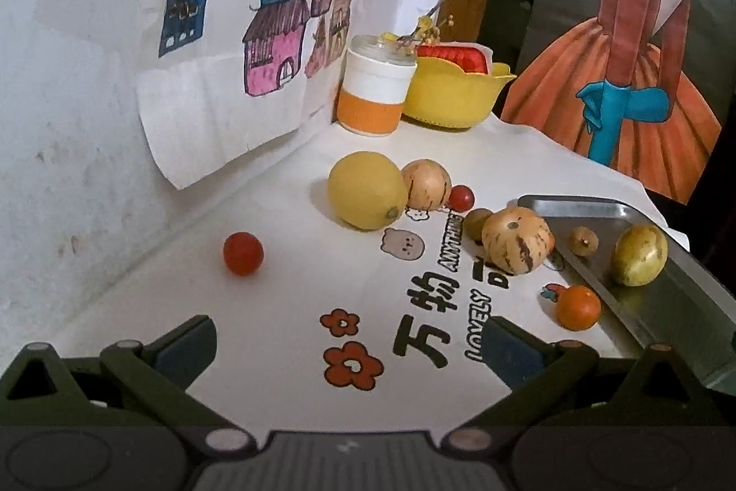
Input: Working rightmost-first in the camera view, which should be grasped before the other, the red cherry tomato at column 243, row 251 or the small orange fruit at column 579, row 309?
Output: The small orange fruit
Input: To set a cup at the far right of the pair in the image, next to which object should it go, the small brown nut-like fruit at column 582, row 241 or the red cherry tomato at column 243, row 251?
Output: The small brown nut-like fruit
